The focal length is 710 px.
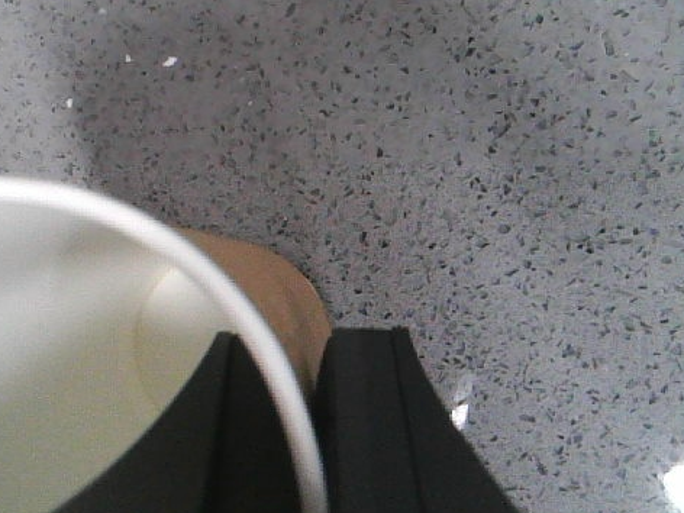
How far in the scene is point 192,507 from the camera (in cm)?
6.7

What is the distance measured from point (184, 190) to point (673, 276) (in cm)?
14.8

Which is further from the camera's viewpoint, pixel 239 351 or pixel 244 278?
pixel 244 278

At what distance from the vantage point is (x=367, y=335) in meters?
0.109

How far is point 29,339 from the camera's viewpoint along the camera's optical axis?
147 mm

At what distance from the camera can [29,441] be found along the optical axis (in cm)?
15.2

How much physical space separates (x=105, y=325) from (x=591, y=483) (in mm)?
136

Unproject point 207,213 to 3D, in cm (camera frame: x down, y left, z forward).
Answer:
(-1.4, 4.4, 23.5)

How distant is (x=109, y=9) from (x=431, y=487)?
0.702ft

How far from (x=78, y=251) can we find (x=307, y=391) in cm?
6.2

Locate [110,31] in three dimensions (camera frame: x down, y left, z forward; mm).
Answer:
(-78, 80, 241)

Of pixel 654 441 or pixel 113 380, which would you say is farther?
pixel 654 441

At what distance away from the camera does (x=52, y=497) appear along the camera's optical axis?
0.149 metres

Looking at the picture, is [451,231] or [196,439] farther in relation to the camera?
[451,231]

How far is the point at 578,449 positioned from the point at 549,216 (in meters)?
0.064

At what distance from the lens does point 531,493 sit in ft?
0.685

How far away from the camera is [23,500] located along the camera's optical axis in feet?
0.473

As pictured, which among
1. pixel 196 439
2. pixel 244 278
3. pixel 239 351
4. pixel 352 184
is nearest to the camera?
pixel 196 439

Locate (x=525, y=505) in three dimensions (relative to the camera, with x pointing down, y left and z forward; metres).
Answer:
(0.069, -0.051, 0.209)

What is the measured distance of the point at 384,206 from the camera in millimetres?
215

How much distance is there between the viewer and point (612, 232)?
199 millimetres

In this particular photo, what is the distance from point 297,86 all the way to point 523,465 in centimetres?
13.0

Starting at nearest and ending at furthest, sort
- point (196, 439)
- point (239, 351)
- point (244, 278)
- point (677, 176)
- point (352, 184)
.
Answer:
point (196, 439) → point (239, 351) → point (244, 278) → point (677, 176) → point (352, 184)
